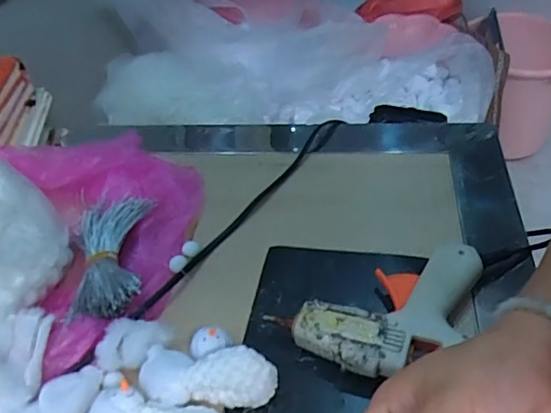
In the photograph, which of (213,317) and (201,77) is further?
(201,77)

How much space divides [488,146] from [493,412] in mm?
321

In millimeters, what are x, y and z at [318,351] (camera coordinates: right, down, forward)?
(28, 92, 333)

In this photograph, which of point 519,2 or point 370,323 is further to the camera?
point 519,2

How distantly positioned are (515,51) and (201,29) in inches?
42.99

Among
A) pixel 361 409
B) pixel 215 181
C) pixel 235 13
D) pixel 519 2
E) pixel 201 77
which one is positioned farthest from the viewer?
pixel 519 2

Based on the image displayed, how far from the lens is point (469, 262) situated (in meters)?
0.362

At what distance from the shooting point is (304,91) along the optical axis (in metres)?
0.793

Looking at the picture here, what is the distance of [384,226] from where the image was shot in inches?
16.81

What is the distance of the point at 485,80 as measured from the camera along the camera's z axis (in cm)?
74.2

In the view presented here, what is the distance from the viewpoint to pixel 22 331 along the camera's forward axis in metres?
0.351

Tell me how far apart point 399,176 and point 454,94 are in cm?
41.3

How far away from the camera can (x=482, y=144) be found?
48.6cm

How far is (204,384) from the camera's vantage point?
1.019ft

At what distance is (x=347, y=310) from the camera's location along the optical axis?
338 millimetres

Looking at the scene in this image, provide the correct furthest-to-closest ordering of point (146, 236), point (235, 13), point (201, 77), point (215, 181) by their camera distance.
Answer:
point (235, 13)
point (201, 77)
point (215, 181)
point (146, 236)

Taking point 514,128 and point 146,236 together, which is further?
point 514,128

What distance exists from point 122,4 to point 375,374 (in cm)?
66.3

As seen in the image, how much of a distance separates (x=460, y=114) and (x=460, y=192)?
336mm

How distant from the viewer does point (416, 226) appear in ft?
1.384

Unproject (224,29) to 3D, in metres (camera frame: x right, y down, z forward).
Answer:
(-0.073, -0.256, 0.765)

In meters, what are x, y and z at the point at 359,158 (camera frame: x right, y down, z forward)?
(0.080, -0.045, 0.492)

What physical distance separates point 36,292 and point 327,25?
57.0 centimetres
